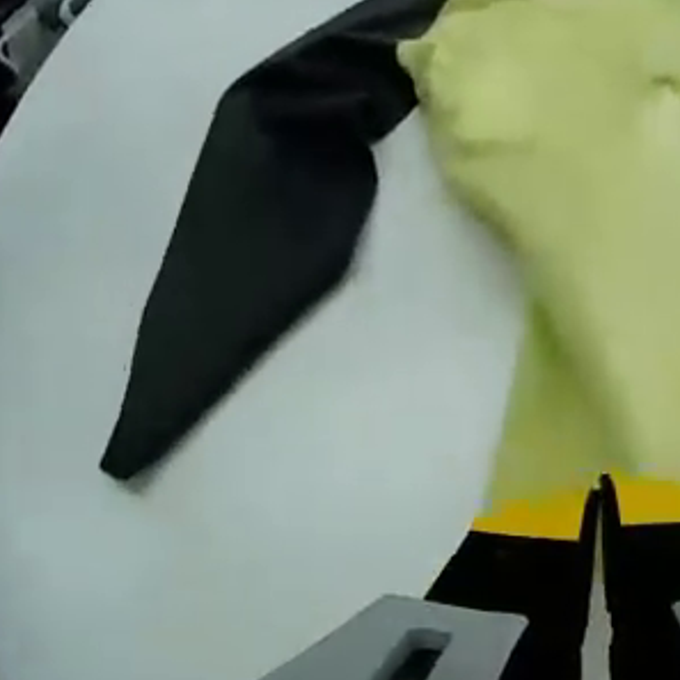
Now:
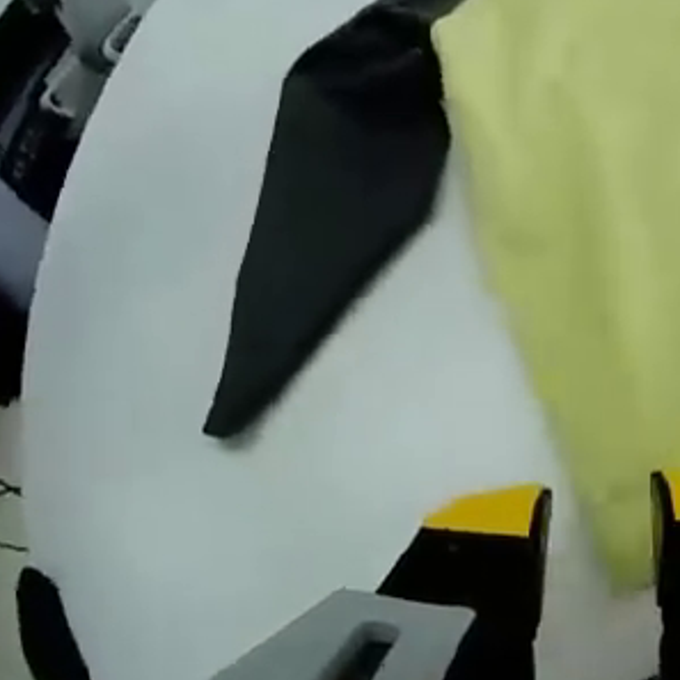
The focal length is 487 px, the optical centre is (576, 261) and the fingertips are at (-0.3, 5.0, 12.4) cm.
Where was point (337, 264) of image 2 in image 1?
[246, 310]
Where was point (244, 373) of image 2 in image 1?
[143, 411]
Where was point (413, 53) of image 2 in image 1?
[355, 88]
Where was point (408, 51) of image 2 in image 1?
[351, 85]
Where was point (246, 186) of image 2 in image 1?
[166, 202]
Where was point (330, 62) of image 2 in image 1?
[273, 82]
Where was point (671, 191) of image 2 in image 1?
[607, 242]
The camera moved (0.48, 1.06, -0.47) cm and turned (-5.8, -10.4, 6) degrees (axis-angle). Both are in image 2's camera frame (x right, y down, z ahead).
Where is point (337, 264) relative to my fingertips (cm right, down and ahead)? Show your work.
Same point in image 1: (246, 310)
Lens distortion: too large to triangulate
Depth ≈ 19.1 cm
Right of the camera ≈ -10.2 cm
Down from the camera ≈ 0.1 cm
From the fingertips = (right, down, depth) - fingertips = (-10.2, 0.1, 19.1) - (-0.3, 5.0, 12.4) = (-9.9, -4.9, 6.7) cm
If I closed now, would that point be between the fingertips? no
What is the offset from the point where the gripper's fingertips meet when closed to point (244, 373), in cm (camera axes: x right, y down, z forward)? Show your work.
Same point in image 1: (143, 411)
Lens distortion: too large to triangulate
Depth ≈ 16.5 cm
Right of the camera ≈ -13.9 cm
Down from the camera ≈ 4.7 cm
From the fingertips = (right, down, depth) - fingertips = (-13.9, 4.7, 16.5) - (-0.3, 5.0, 12.4) = (-13.6, -0.3, 4.1) cm
If I closed now, would that point be between the fingertips? no
